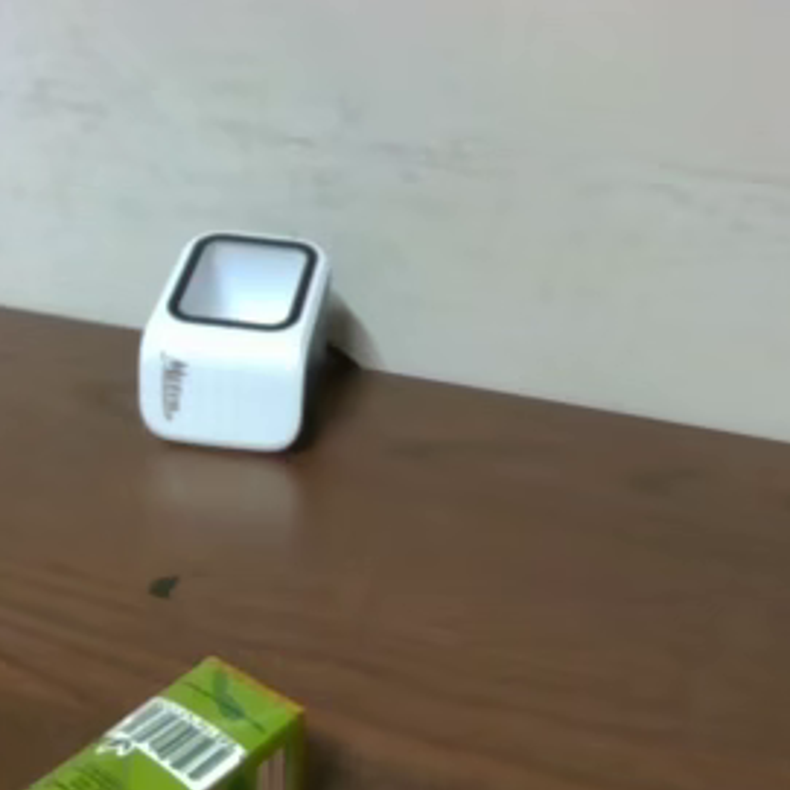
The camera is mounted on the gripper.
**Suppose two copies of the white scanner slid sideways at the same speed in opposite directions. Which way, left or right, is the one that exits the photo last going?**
right

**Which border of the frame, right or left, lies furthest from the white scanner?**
right

